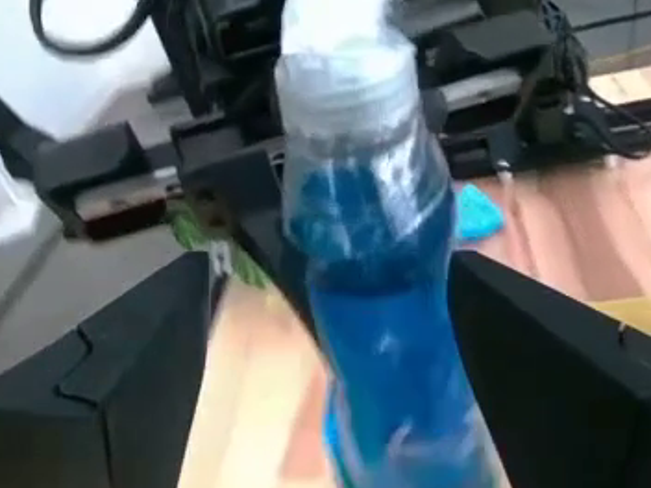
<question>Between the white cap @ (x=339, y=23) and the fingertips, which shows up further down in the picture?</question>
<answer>the fingertips</answer>
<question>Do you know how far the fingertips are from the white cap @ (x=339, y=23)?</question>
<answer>approx 52 millimeters</answer>
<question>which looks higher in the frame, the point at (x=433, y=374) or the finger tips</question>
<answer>the finger tips</answer>
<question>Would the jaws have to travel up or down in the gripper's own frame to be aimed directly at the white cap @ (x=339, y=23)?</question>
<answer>up</answer>
